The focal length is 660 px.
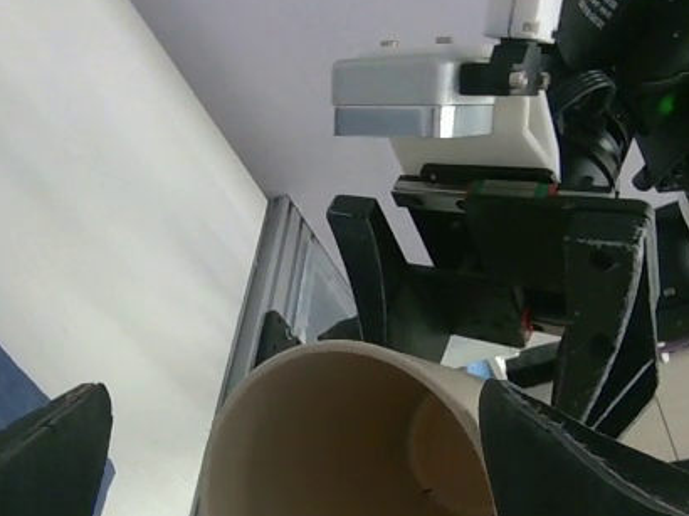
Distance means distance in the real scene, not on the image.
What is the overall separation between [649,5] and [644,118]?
8.5 cm

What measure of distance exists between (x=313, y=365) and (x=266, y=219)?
0.679m

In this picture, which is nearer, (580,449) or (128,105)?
(580,449)

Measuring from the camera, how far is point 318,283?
90.0 centimetres

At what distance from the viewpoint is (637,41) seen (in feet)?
0.808

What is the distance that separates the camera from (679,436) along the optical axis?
3.973m

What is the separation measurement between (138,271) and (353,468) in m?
0.370

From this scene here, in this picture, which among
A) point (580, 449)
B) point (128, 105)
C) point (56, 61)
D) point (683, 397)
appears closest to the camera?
point (580, 449)

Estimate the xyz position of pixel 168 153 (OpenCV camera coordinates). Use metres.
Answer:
(-0.177, -0.104, 0.657)

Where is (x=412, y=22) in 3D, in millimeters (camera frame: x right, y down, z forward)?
(71, -252, 738)

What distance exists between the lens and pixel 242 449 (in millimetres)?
192

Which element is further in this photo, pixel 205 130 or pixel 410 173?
pixel 205 130

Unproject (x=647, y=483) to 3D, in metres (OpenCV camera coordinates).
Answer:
(0.040, 0.030, 0.088)

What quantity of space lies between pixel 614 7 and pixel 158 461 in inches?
16.55

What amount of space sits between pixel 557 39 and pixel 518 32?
90 millimetres

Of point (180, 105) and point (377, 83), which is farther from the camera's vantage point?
point (180, 105)

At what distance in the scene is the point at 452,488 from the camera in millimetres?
246

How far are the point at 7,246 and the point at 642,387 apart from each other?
0.383 metres

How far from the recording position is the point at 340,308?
94.4 cm

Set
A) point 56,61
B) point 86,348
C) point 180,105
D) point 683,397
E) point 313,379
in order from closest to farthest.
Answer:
1. point 313,379
2. point 86,348
3. point 56,61
4. point 180,105
5. point 683,397

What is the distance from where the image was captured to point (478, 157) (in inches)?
9.36

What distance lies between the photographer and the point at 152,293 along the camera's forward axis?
555 millimetres

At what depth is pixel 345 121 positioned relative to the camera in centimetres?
20.7
